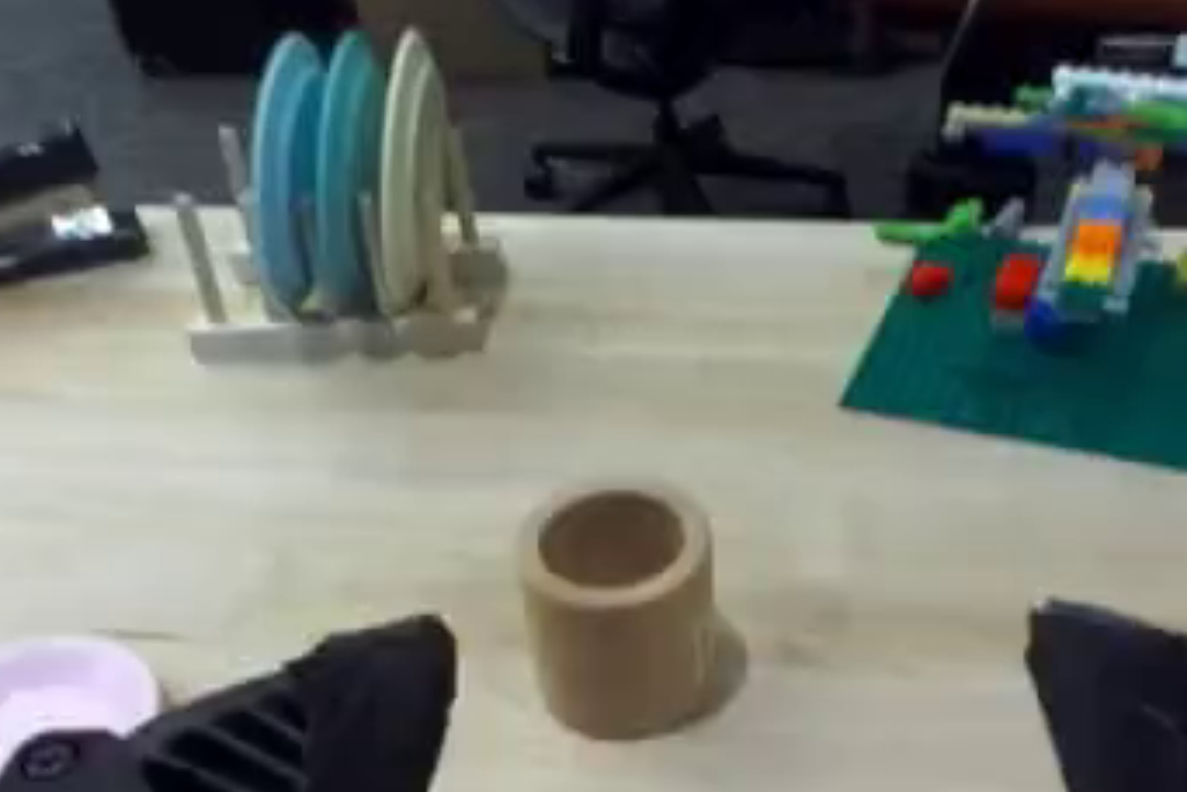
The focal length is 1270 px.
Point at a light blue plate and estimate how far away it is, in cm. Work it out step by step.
Location: (289, 95)
Edges: (276, 299), (291, 35)
Size in the image = √((291 - 276)² + (299 - 35)²) = 264 px
True size ≈ 10.4 cm
Distance from the camera = focal length · true size / size in the image = 1270 · 10.4 / 264 = 50.0 cm
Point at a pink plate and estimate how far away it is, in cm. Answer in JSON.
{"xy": [60, 682], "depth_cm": 40.3}
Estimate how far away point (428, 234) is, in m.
0.534
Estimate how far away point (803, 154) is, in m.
2.728
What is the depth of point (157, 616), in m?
0.436
